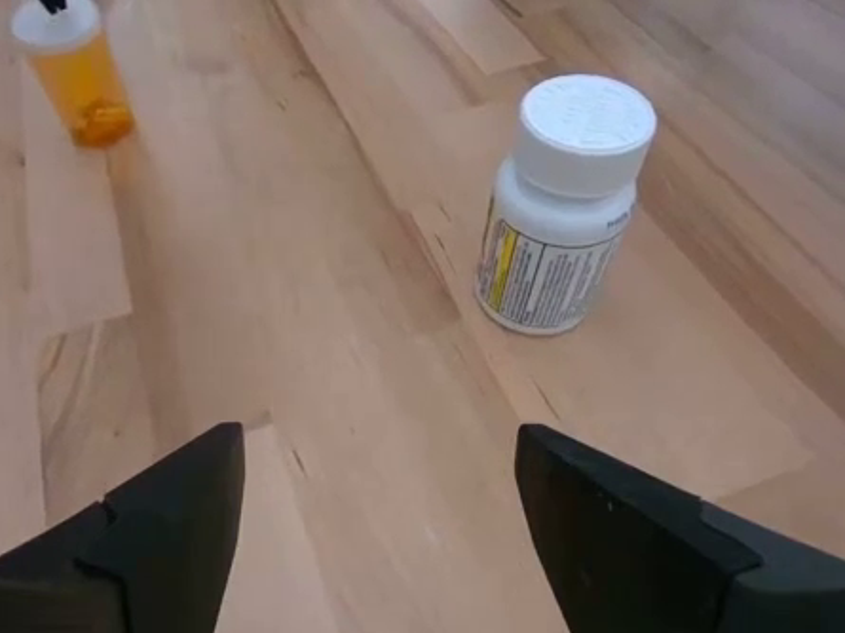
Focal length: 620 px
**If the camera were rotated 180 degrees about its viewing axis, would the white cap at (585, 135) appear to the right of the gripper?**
no

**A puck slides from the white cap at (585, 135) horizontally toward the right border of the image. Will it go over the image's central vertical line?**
no

